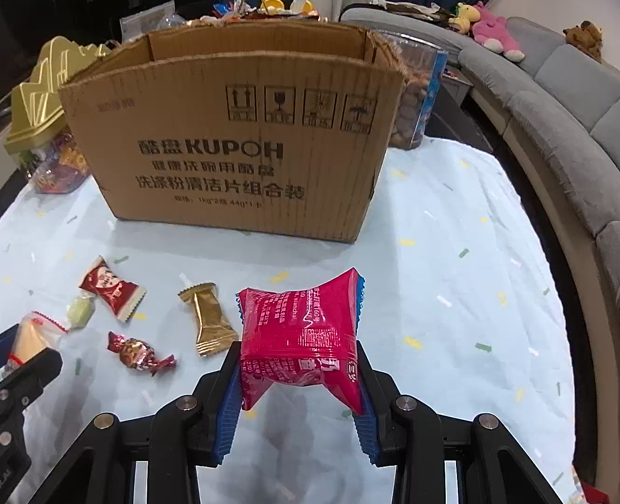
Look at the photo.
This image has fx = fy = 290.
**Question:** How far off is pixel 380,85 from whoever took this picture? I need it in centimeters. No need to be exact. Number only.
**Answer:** 13

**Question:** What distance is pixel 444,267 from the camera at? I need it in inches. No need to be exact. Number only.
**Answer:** 9

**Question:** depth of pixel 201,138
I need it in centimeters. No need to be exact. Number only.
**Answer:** 16

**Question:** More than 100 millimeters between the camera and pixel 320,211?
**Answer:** Yes

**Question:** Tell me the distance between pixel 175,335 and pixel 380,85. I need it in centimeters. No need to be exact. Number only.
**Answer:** 21

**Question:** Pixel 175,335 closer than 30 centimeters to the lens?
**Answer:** Yes

